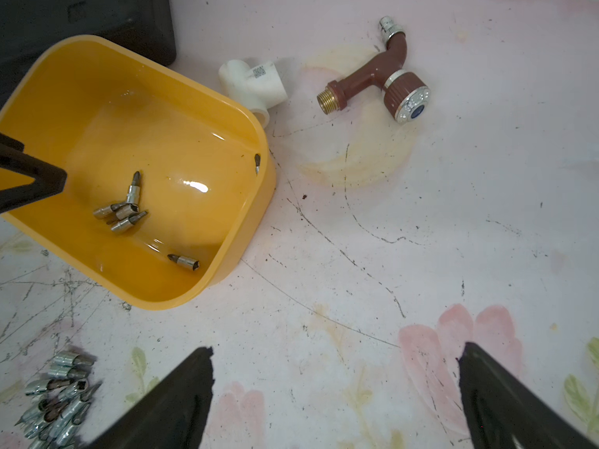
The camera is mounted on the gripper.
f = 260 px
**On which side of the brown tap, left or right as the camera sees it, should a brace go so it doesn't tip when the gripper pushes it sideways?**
Right

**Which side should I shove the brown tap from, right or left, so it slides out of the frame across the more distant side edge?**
Right

